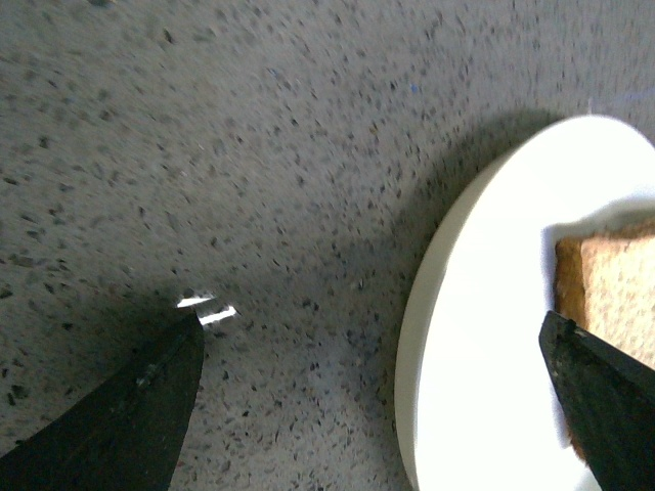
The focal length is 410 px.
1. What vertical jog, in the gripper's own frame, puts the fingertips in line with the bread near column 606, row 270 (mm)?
down by 22 millimetres
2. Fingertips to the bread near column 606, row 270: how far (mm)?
121 millimetres
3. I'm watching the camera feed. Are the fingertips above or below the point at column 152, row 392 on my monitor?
above
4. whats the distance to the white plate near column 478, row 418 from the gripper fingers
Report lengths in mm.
85 millimetres
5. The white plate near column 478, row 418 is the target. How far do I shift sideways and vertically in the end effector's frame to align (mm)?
right by 48 millimetres, down by 66 millimetres
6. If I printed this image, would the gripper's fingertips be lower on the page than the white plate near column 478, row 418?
no
